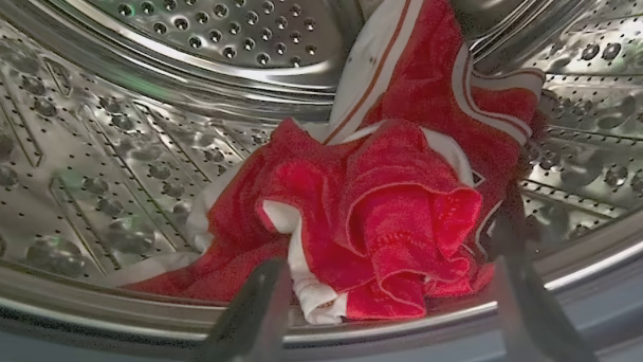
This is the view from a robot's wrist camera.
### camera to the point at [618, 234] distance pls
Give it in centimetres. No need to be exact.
19

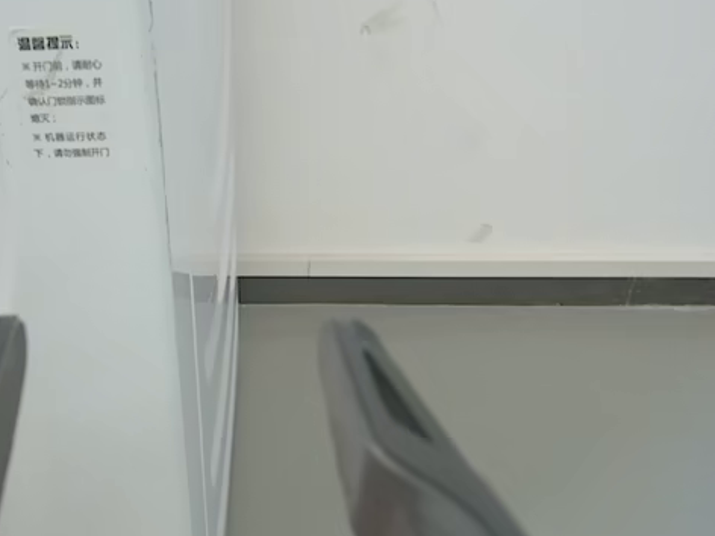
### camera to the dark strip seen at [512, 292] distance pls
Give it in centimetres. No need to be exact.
103

